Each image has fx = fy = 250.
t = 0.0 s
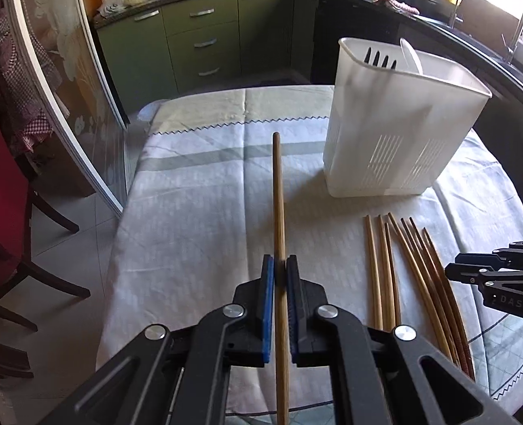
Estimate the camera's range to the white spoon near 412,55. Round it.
14 centimeters
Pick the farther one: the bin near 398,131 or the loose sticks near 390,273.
The loose sticks
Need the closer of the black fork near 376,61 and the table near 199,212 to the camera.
The black fork
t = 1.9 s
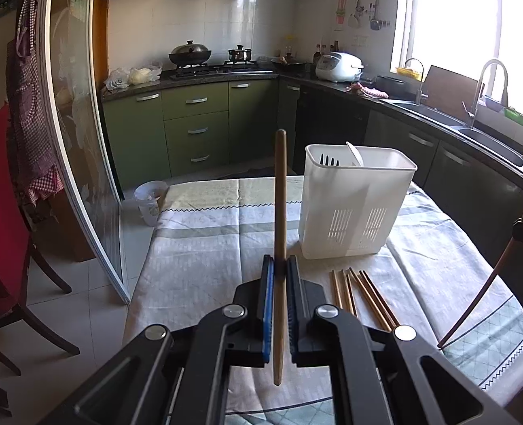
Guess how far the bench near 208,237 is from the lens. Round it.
39 centimeters
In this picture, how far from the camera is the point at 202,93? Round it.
148 centimeters
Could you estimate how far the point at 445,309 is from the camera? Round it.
26 centimeters
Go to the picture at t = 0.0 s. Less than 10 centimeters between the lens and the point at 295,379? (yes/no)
No
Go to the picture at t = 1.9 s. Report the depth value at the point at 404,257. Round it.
35 centimeters
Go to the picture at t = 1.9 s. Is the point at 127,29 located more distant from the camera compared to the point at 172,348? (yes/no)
Yes
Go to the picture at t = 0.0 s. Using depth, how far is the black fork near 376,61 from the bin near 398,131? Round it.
7 centimeters
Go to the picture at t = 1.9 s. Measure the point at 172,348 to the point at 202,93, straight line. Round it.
167 centimeters
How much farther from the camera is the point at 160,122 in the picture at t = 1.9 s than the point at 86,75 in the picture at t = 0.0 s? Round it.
66 centimeters
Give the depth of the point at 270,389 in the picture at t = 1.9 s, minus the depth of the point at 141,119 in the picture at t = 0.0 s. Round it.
-99 centimeters
